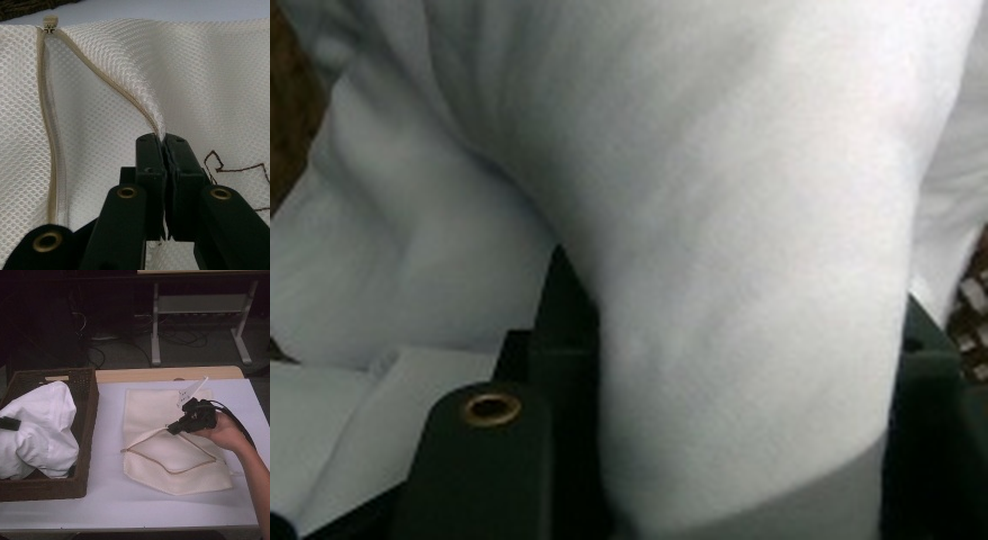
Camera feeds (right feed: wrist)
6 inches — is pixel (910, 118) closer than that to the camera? Yes.
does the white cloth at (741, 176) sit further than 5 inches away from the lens No.
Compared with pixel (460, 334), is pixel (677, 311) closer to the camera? Yes.
